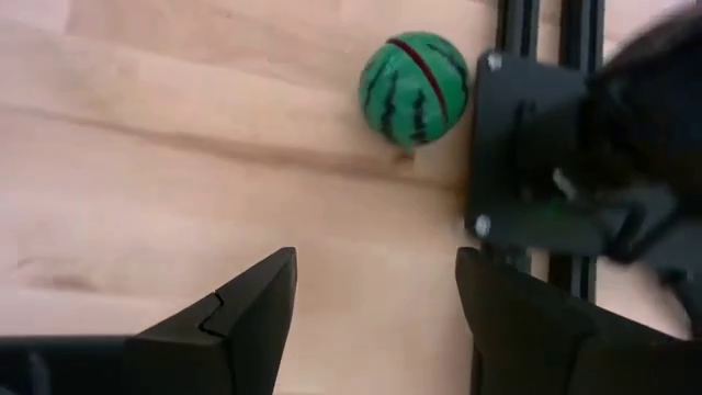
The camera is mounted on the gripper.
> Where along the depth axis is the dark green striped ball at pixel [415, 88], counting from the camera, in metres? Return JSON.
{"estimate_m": 0.190}
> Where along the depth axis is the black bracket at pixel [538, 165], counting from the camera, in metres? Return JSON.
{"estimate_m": 0.207}
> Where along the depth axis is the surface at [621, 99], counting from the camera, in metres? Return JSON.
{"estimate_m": 0.130}
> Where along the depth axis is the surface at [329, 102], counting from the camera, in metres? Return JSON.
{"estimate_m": 0.224}
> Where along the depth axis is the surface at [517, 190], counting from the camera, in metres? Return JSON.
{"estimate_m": 0.214}
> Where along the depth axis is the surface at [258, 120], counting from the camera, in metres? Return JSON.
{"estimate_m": 0.214}
